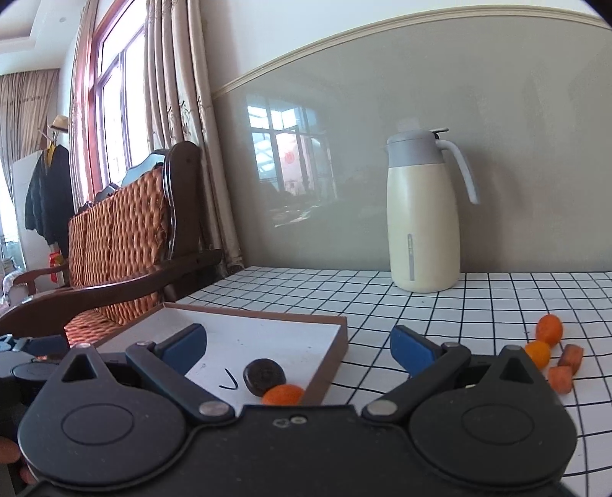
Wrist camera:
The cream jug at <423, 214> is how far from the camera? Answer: 42.6 centimetres
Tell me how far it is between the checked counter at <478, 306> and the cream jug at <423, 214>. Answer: 17.1 centimetres
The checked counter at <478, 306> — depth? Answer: 37.0 centimetres
